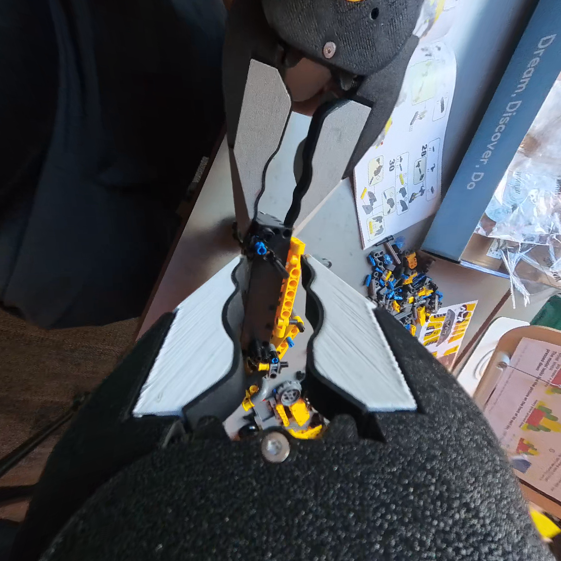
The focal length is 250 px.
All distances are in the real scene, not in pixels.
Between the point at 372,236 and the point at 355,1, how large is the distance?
0.762ft

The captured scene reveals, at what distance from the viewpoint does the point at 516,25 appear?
286 millimetres

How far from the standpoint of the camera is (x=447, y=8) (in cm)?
23.4

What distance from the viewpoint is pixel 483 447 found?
56mm

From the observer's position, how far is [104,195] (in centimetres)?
29.1

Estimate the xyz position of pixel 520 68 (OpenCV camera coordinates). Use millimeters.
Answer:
(255, -225, 278)

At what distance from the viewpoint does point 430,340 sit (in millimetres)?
463

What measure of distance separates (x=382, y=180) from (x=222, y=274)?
0.842 ft

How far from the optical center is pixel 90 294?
31.7cm

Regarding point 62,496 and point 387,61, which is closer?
point 62,496

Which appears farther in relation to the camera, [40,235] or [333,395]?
[40,235]

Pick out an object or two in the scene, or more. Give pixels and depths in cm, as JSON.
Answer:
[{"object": "assembly", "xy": [262, 296], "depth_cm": 17.9}, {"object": "blue box", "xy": [499, 128], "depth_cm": 28.9}]

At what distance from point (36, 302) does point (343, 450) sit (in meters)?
0.383

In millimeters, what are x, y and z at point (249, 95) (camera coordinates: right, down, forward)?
(-16, -94, 131)

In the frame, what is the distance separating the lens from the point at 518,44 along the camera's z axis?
29.7 centimetres

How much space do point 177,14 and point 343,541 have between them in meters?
0.379

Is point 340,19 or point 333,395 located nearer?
point 333,395

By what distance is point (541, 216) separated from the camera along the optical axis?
34.9cm
